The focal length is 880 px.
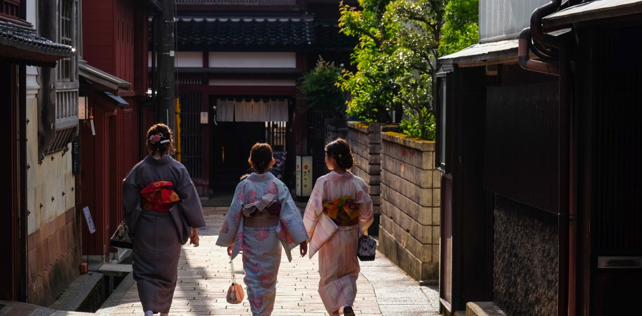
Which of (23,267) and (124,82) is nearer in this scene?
(23,267)

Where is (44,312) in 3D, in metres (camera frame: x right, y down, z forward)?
(-2.91, 1.62, 9.21)

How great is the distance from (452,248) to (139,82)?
12.0m

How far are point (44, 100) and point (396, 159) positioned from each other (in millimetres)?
5671

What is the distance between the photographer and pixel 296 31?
26.4 metres

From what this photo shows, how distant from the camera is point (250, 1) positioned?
2762 centimetres

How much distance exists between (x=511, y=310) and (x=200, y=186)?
64.4 ft

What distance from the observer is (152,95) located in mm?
19197

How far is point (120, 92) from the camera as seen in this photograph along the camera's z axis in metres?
17.4

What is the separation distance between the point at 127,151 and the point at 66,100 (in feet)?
20.0

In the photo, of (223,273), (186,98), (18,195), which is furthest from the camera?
(186,98)

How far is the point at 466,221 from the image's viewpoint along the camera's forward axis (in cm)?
914

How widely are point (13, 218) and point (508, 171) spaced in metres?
5.39

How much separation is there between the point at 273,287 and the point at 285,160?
1783 centimetres

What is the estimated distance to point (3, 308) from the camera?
8.89 m

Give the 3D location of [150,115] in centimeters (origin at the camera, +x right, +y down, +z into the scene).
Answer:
(-435, -108, 2234)

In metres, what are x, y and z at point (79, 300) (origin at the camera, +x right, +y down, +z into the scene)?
(-3.24, 1.91, 11.74)

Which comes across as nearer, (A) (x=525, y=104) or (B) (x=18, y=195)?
(A) (x=525, y=104)

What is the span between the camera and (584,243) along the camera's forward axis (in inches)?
233

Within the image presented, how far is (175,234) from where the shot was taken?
8911mm

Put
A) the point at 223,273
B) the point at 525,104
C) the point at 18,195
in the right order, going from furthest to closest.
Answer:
the point at 223,273 → the point at 18,195 → the point at 525,104

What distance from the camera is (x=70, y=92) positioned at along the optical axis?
1270cm

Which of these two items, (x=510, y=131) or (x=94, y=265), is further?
(x=94, y=265)
